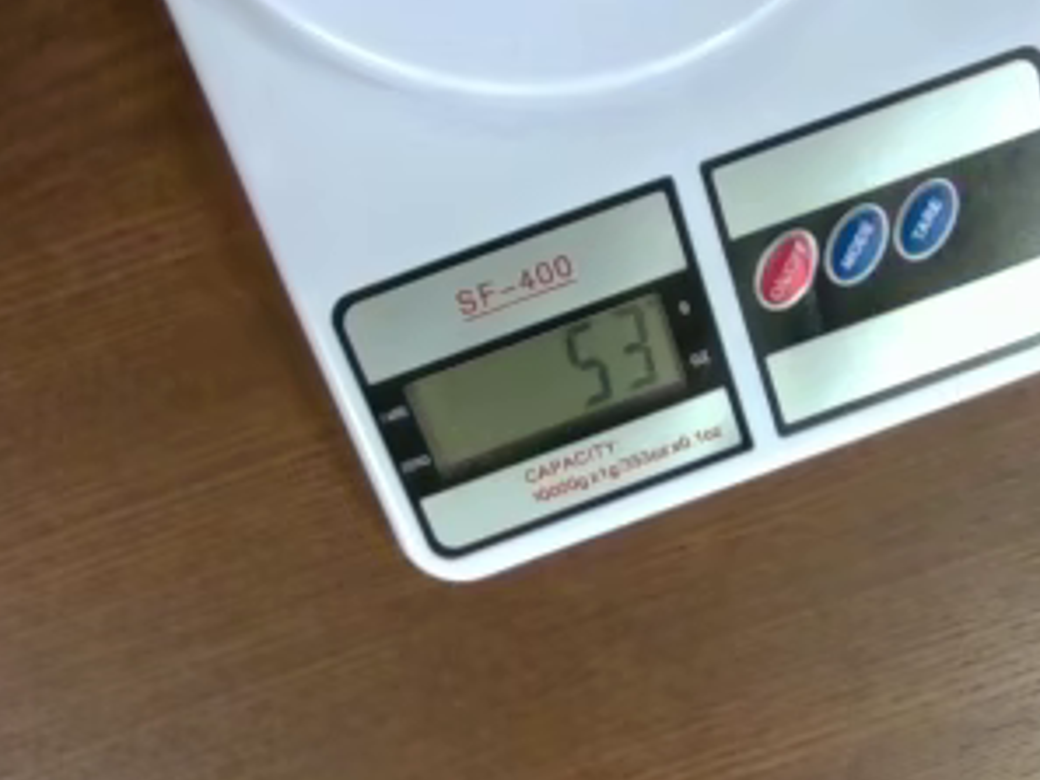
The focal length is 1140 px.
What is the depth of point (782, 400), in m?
0.229
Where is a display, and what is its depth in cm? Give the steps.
Location: (597, 365)
Edge pixels: (424, 431), (673, 336)
Span in pixels = √((673 − 424)² + (431 − 336)²) = 267 px
Actual span ≈ 5.2 cm
Depth = focal length × actual span / span in pixels = 1140 × 5.2 / 267 = 22.2 cm
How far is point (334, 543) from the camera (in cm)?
24.4
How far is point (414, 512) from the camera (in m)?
0.226
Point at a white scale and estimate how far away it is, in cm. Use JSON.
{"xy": [667, 169], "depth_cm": 21.0}
